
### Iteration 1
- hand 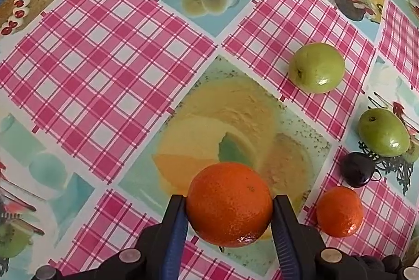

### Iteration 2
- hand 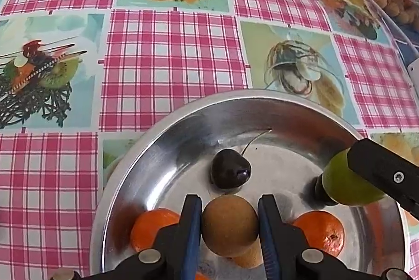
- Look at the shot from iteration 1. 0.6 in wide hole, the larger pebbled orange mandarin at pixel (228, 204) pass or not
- no
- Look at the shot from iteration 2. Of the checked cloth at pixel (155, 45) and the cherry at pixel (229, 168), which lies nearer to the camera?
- Out of the checked cloth at pixel (155, 45) and the cherry at pixel (229, 168), closest to the camera is the cherry.
